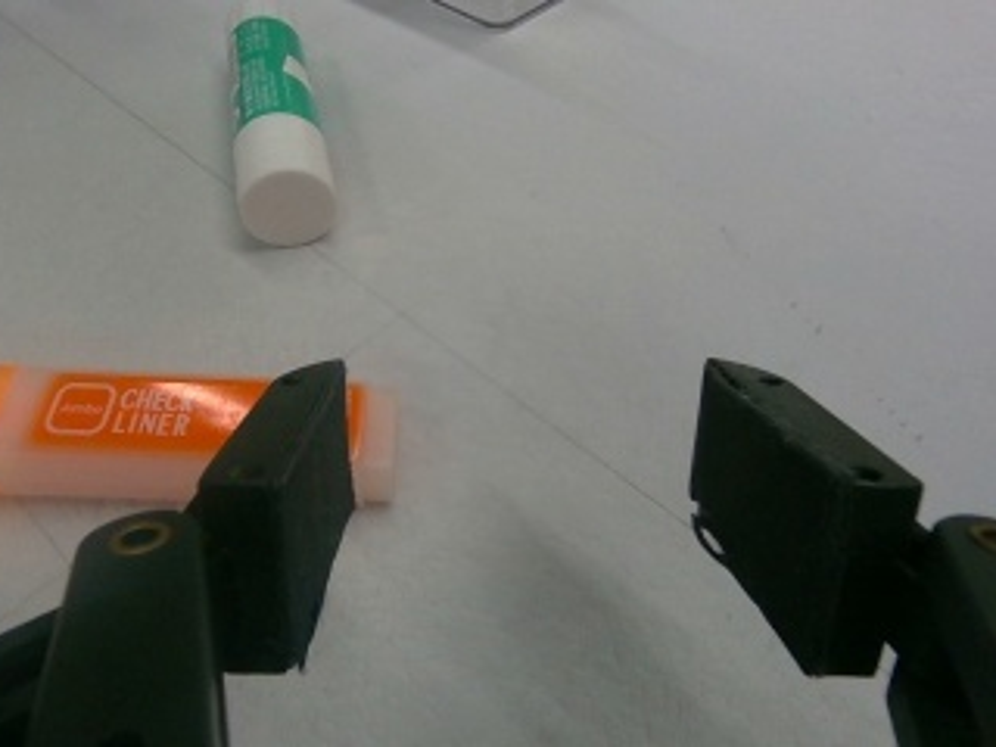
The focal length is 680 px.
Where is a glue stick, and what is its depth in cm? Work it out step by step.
Position in the image: (281, 163)
Edges: (237, 125), (315, 119)
Span in the image = sqrt((315 - 237)^2 + (125 - 119)^2) = 78 px
Physical span ≈ 2.1 cm
Depth = focal length * physical span / span in the image = 680 * 2.1 / 78 = 18.3 cm
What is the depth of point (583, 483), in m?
0.147
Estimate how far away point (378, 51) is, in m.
0.251
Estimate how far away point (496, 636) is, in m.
0.128
